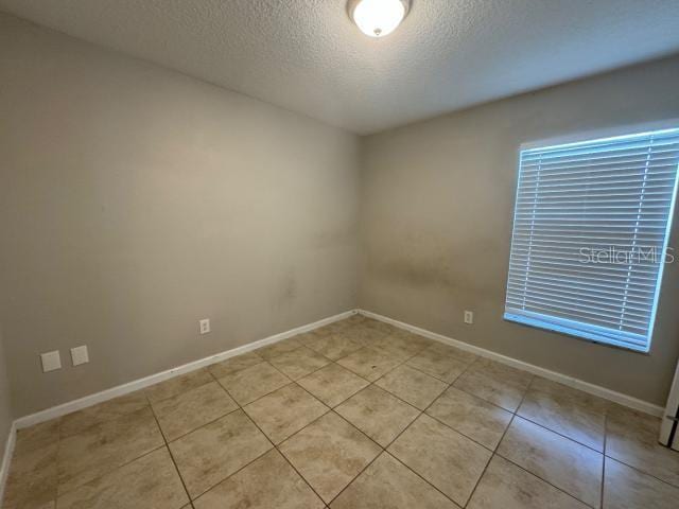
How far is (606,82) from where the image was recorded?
5.91 feet

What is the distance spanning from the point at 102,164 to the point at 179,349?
1.45 metres

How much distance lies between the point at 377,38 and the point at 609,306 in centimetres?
244

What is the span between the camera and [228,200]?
226cm

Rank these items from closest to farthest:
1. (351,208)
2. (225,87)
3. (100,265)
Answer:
(100,265)
(225,87)
(351,208)

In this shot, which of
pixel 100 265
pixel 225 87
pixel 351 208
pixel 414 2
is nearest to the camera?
pixel 414 2

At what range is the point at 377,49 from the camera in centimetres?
162

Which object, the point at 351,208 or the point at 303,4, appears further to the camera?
the point at 351,208

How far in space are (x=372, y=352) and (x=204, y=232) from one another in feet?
6.26

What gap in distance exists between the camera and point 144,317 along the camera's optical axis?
75.9 inches

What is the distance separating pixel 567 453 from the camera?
1.46m

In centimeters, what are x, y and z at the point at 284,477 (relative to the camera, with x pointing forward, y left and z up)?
(129, 27, -112)

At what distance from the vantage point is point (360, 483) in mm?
1268

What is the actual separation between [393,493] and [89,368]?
80.5 inches

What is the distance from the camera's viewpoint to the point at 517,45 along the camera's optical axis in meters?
1.55

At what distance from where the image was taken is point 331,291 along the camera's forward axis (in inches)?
129

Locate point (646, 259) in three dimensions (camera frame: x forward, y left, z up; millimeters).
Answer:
(1736, -2068, -32)

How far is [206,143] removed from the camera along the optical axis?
6.86ft

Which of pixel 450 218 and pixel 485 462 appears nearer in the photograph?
pixel 485 462

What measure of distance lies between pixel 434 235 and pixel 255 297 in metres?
1.96

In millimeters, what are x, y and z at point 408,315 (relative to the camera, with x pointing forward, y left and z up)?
(3059, -824, -723)

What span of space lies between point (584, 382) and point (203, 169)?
344cm
